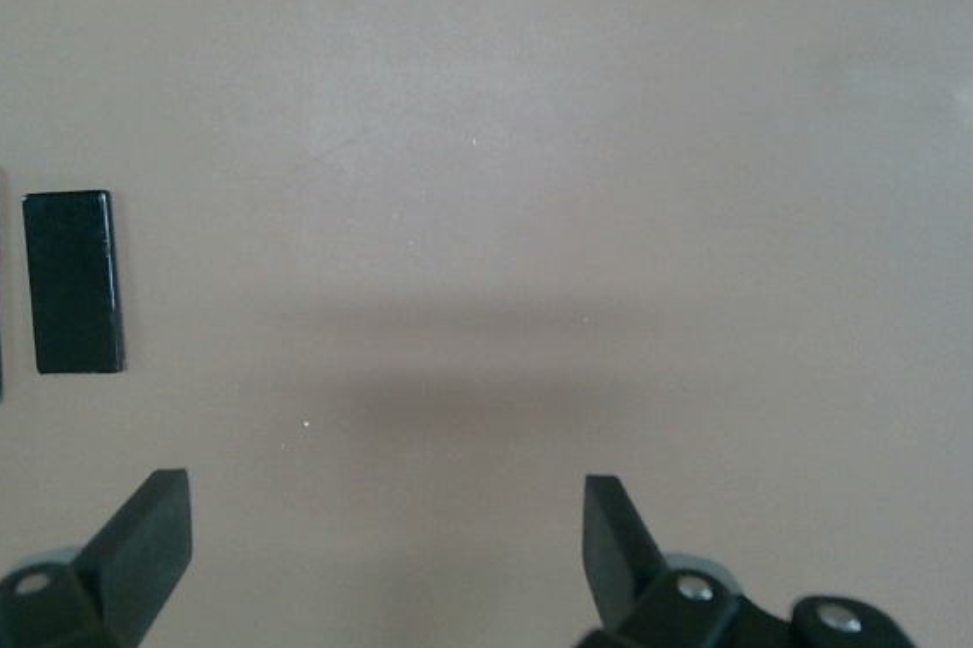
Does the slim black phone at pixel (x=73, y=282) stretch wider than 0.04m? yes
What is the length of the slim black phone at pixel (x=73, y=282) at its widest or tallest, whichever is longer? Tell me briefly. The estimate for the length of the slim black phone at pixel (x=73, y=282) is 0.154m.
depth of the slim black phone at pixel (x=73, y=282)
Tell me briefly. The camera is separated from the slim black phone at pixel (x=73, y=282) by 0.566m.
